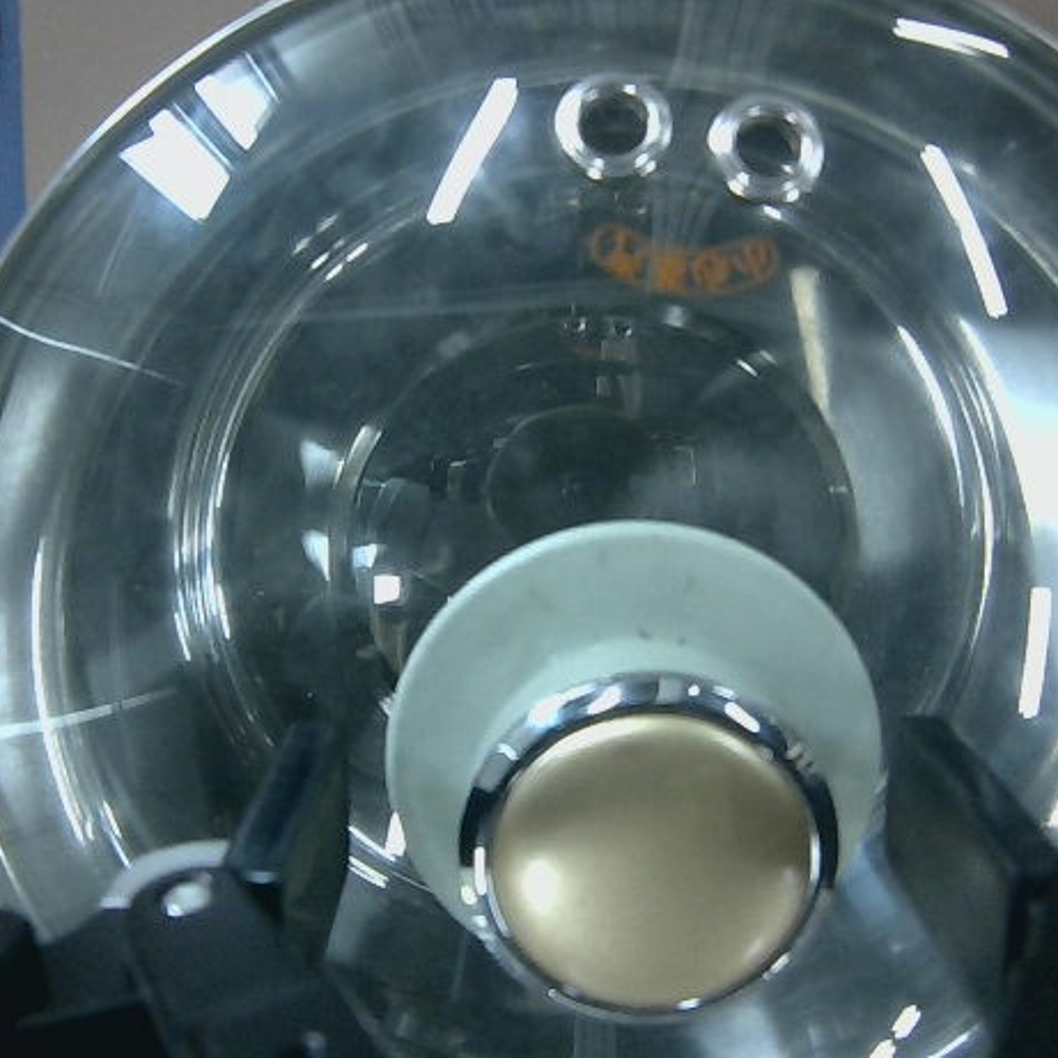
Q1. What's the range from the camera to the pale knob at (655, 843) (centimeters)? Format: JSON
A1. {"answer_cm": 12.0}

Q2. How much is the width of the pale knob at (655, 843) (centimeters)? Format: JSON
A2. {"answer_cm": 3.7}

